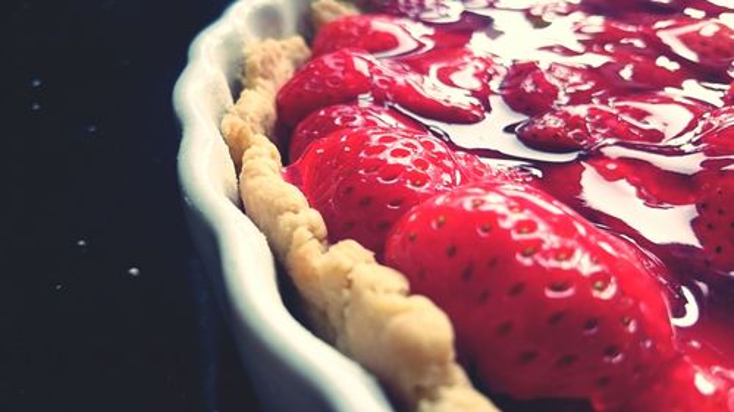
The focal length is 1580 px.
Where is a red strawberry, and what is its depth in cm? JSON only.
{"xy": [535, 292], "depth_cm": 18.4}
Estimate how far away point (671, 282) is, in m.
0.214
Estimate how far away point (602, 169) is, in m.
0.233
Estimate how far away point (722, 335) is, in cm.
20.7
